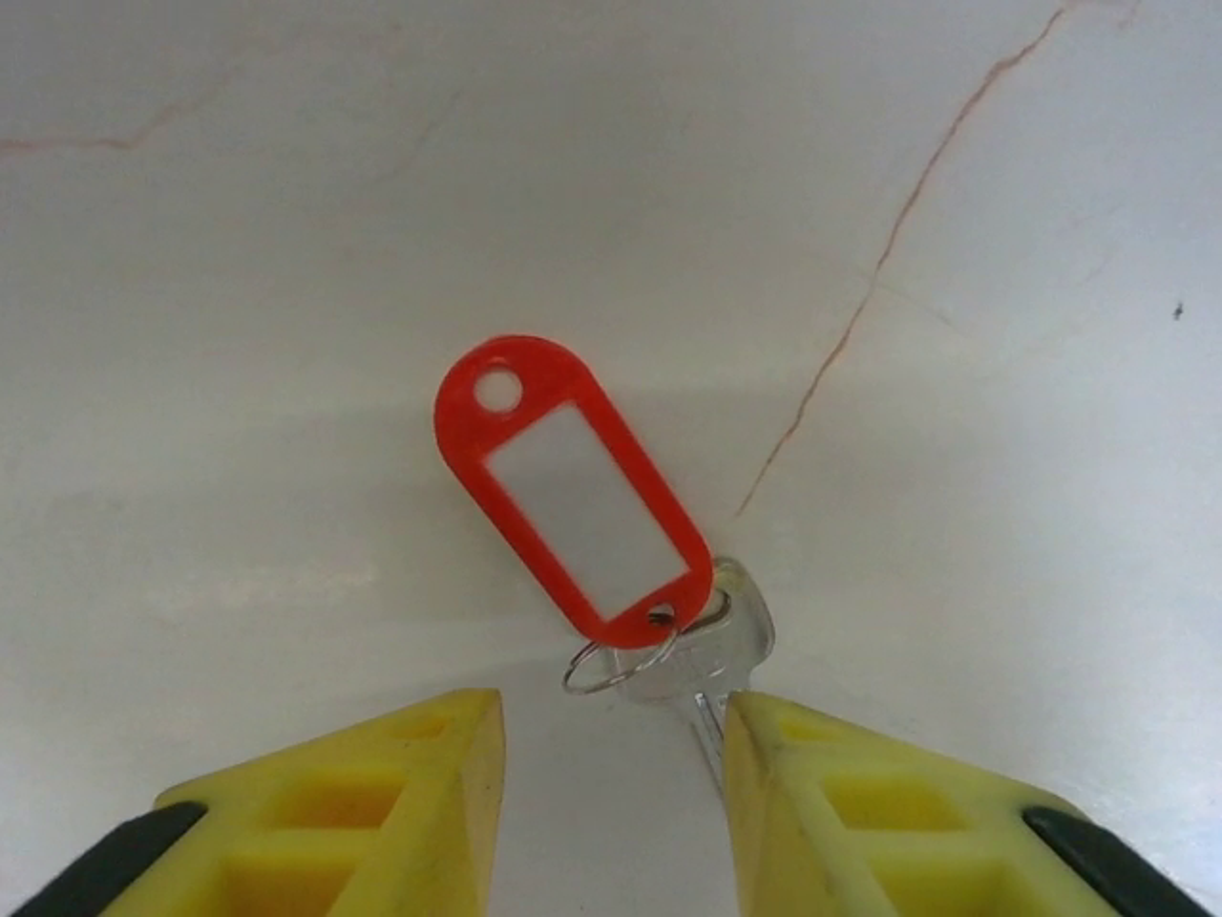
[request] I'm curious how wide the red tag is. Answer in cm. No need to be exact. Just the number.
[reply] 2
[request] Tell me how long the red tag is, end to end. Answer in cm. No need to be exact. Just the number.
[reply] 5
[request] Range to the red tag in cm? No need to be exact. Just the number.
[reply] 10
